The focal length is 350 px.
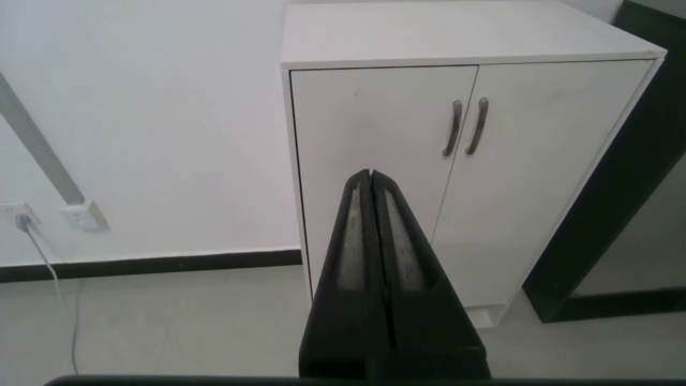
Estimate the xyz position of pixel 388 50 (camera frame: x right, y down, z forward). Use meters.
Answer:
(0.057, -0.179, 0.428)

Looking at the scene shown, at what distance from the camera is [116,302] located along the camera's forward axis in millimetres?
986

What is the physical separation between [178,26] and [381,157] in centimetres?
43.5

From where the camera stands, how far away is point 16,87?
25.84 inches

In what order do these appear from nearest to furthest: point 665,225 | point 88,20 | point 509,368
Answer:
point 88,20, point 665,225, point 509,368

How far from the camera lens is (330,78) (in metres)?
0.417

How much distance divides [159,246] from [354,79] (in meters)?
0.822

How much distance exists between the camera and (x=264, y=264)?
106.2 cm

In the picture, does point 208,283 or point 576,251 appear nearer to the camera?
point 576,251

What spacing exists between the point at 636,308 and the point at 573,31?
91.0cm

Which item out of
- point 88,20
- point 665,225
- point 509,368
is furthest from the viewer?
point 509,368

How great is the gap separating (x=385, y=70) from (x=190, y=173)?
1.919 ft

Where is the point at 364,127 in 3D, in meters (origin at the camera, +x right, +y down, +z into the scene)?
(0.031, -0.093, 0.470)

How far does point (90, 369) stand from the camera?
0.837 m

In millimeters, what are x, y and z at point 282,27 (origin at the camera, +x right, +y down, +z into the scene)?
(-107, -304, 627)

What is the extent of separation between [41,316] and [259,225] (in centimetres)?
65.5

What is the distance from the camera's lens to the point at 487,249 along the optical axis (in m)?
0.697

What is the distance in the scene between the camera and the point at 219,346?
90.8 centimetres

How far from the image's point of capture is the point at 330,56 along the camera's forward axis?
16.16 inches

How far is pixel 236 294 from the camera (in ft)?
3.303

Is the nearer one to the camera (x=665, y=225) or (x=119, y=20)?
(x=119, y=20)

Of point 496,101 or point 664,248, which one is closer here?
point 496,101

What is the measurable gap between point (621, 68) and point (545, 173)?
0.582 feet
